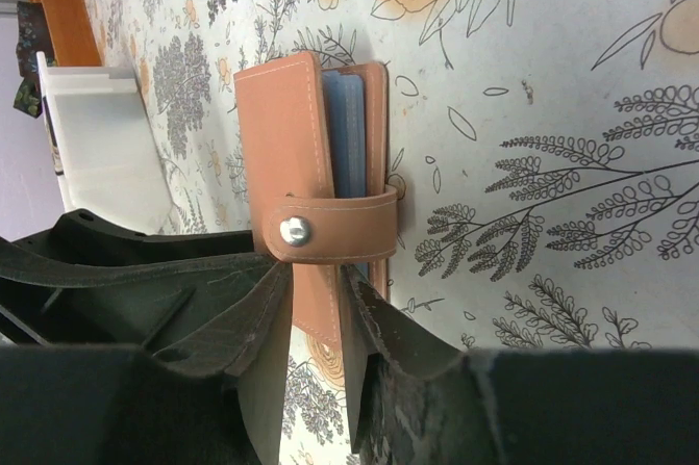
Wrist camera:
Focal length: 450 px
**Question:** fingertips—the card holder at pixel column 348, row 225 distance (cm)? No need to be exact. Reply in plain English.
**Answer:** Measured from the fingertips, the card holder at pixel column 348, row 225 is 2 cm away.

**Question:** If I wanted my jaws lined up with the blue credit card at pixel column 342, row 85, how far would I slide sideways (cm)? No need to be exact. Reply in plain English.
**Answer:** The left/right gap between the gripper fingers and the blue credit card at pixel column 342, row 85 measures 1 cm right.

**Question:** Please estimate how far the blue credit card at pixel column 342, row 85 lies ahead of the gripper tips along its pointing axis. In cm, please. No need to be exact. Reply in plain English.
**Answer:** The forward distance from the fingertips along the approach axis to the blue credit card at pixel column 342, row 85 is 5 cm.

